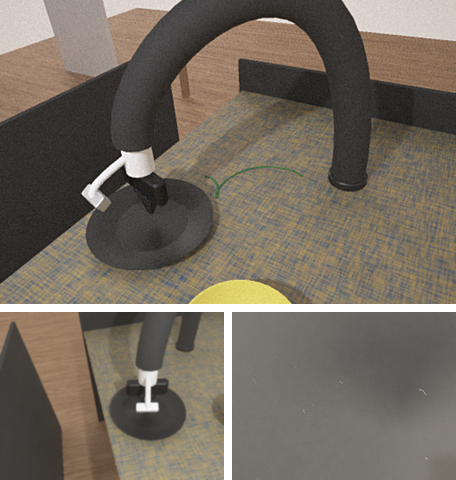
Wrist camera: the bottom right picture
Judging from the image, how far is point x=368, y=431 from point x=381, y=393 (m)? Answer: Somewhere around 0.016 m.
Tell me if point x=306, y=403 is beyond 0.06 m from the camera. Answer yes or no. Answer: Yes
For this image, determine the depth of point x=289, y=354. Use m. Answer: Somewhere near 0.127 m.
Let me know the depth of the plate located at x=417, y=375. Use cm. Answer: It's about 12.3 cm away.
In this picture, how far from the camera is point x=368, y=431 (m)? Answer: The camera is 0.138 m from point x=368, y=431.
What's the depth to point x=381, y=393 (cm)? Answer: Roughly 12.9 cm.
